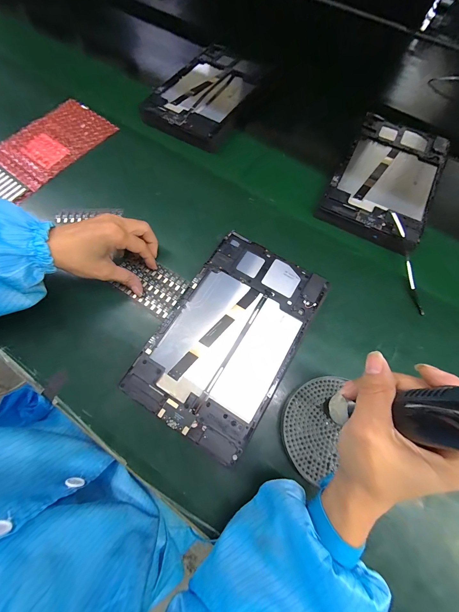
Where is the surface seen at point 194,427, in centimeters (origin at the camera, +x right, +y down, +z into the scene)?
(-3.7, 12.8, 26.8)

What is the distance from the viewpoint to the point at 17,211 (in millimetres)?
264

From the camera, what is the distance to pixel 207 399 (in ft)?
0.911

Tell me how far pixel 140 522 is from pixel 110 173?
49.5 centimetres

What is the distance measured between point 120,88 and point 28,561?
741 millimetres

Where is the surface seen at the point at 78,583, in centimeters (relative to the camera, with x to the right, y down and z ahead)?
(-12.5, 22.9, 21.3)

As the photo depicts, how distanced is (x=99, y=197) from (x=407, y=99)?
0.836m

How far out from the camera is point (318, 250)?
0.374 metres

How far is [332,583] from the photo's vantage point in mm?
171

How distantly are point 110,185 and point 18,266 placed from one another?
21.9cm

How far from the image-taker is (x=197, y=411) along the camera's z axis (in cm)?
27.3

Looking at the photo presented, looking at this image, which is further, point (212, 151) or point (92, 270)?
point (212, 151)

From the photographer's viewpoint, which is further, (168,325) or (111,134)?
(111,134)

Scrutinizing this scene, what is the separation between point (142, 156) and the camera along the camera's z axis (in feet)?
1.406

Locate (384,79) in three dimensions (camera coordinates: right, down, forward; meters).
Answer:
(0.510, -0.747, 0.819)

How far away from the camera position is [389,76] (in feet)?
2.660

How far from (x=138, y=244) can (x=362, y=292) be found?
30.7 centimetres

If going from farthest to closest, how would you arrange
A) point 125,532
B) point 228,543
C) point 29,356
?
point 29,356 → point 125,532 → point 228,543

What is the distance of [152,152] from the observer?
1.419 ft

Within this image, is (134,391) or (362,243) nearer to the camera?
(134,391)

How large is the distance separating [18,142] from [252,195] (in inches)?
16.09

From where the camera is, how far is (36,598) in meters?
0.176

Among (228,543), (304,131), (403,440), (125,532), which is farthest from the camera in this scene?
(304,131)
